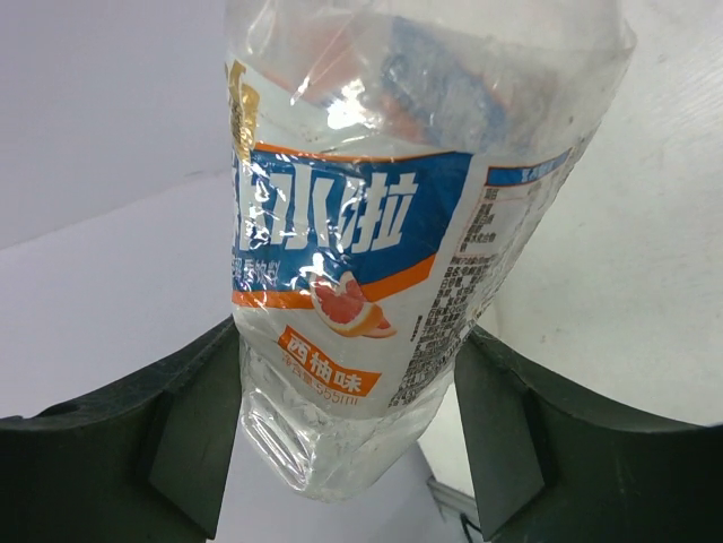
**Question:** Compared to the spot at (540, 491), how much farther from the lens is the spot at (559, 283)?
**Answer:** around 0.322 meters

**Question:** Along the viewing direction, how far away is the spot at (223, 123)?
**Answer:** around 0.716 meters

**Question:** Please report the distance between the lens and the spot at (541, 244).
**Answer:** around 0.399 meters

